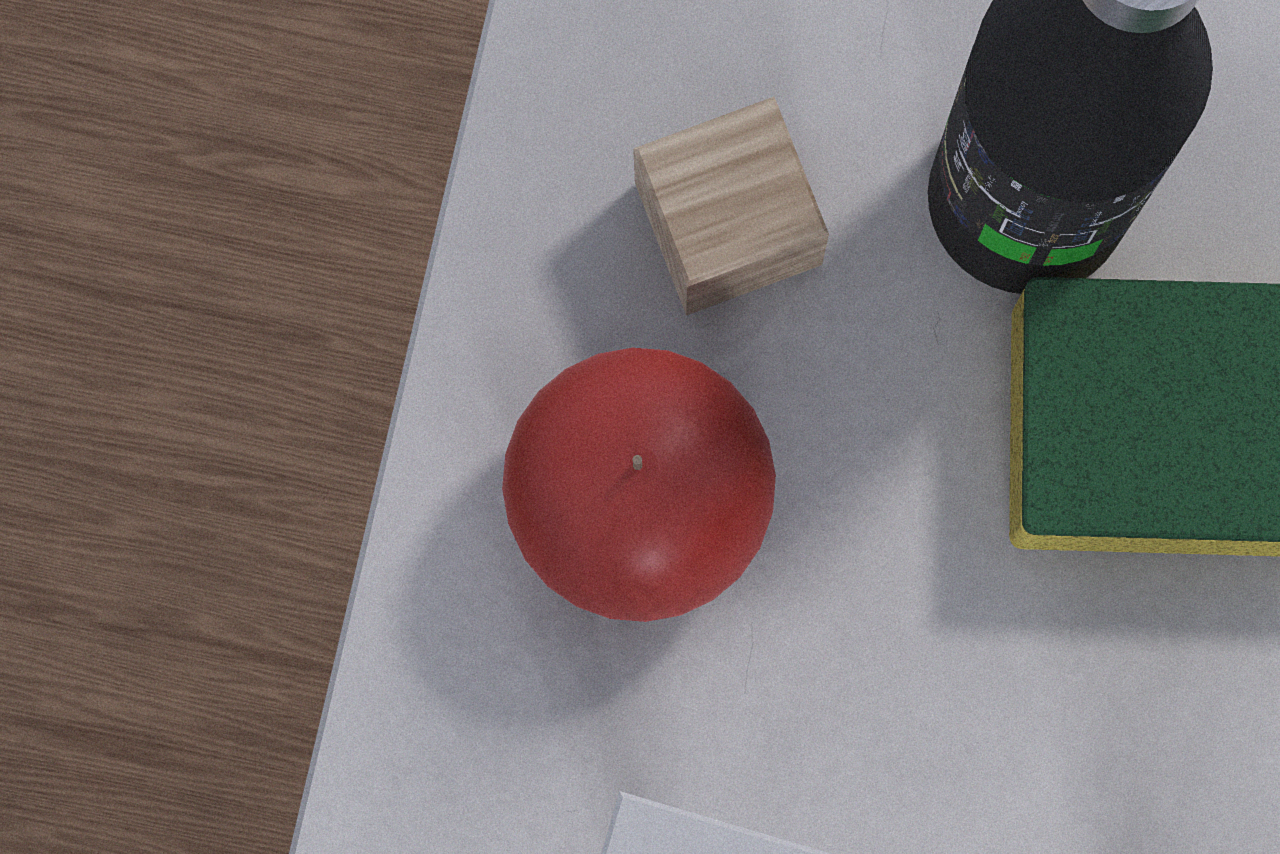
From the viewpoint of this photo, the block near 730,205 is 849 millimeters away.
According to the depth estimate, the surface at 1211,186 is 892 millimeters from the camera.
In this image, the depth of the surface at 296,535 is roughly 1789 millimeters.
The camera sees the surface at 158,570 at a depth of 1787 millimeters.
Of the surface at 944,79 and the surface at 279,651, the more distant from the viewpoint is the surface at 279,651.
